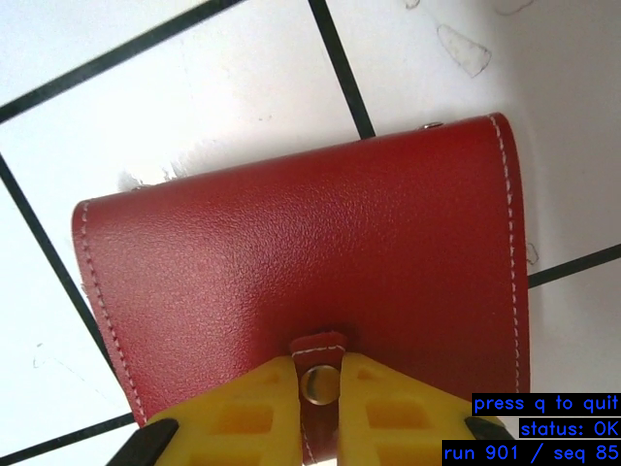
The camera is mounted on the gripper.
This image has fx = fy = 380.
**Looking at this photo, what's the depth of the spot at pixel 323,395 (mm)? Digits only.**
83

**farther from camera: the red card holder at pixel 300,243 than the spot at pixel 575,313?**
no

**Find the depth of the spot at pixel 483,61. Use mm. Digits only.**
95

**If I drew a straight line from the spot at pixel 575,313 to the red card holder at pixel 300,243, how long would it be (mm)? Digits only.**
84

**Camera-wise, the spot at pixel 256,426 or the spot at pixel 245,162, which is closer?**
spot at pixel 256,426

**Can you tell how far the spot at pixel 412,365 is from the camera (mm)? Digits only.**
92

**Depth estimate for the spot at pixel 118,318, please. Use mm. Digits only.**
94

